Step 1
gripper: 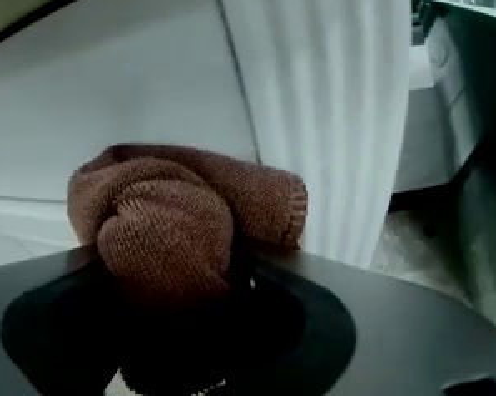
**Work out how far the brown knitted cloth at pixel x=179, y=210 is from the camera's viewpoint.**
82 mm

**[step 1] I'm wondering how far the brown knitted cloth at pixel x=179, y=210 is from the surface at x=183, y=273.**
20 mm

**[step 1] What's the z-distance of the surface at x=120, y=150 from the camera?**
92 mm

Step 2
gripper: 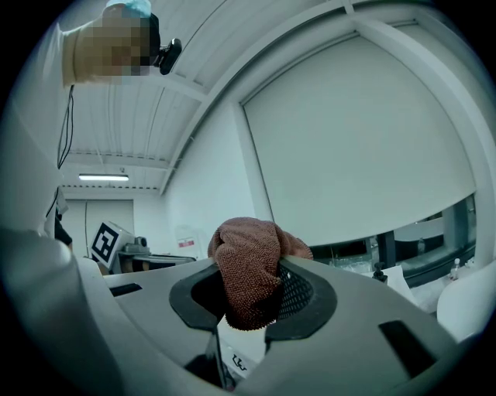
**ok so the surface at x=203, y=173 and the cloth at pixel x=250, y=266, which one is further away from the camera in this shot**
The surface at x=203, y=173

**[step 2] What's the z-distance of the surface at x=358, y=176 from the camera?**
512 mm

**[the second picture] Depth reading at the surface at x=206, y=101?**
1102 mm

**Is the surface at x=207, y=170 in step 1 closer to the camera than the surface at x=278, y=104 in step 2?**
Yes

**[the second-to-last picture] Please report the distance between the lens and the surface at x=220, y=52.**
63 mm

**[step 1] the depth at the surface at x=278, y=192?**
94 mm

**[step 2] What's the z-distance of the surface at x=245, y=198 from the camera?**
893 mm

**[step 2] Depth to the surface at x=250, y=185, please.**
890 mm

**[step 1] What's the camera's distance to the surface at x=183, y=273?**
82 mm

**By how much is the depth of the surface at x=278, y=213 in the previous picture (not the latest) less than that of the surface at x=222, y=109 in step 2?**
1071 mm

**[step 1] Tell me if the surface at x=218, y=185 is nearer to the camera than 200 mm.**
Yes

